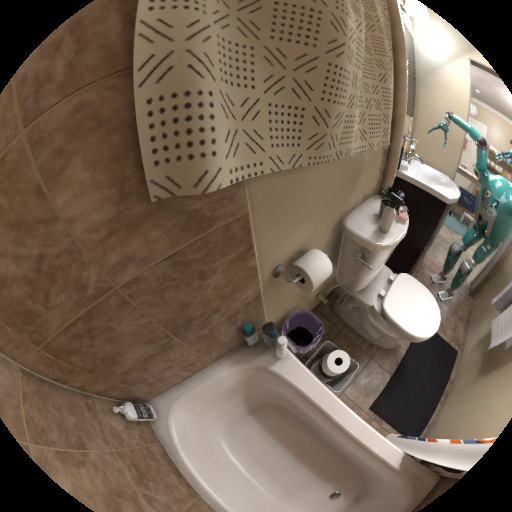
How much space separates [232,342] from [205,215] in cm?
56.3

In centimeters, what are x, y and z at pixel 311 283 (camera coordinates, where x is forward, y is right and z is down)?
(53.0, 16.8, 8.3)

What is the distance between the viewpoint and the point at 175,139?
0.16 meters

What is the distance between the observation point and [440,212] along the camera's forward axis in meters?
0.64

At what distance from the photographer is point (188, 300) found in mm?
396

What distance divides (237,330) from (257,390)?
450 millimetres

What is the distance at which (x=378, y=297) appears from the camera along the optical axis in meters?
0.80

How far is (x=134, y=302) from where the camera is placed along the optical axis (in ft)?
0.98

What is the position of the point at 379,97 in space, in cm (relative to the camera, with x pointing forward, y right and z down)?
(34.1, 41.3, -53.0)

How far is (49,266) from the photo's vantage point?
0.15m

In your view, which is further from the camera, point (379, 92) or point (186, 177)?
point (379, 92)

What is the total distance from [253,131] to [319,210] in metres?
0.38

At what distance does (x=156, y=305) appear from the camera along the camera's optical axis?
0.34 metres

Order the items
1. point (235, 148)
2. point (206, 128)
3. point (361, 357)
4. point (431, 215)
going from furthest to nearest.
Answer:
point (361, 357) → point (431, 215) → point (235, 148) → point (206, 128)

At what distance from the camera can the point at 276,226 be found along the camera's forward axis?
46.2cm

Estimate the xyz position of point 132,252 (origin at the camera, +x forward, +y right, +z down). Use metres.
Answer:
(0.252, -0.203, -0.006)

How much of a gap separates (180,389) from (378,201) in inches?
51.69

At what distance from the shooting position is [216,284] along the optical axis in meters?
0.43

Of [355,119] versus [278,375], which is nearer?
[355,119]

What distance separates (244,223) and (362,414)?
4.097 ft

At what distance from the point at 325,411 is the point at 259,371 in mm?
338

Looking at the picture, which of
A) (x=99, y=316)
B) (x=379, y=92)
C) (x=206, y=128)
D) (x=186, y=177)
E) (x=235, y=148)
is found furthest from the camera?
(x=379, y=92)

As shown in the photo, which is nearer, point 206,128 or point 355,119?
point 206,128
